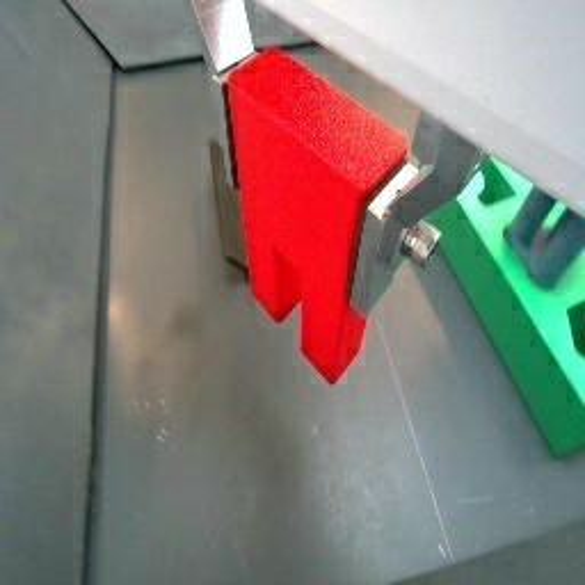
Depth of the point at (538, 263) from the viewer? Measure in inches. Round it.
Roughly 11 in
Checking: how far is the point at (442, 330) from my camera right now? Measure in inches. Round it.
Roughly 13 in
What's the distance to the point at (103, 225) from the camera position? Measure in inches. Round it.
Roughly 15 in
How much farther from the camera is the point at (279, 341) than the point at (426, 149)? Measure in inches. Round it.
Roughly 9 in
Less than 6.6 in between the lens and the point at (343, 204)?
Yes
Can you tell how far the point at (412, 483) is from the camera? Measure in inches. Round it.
Roughly 11 in
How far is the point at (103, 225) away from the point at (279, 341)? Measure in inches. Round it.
Roughly 8 in
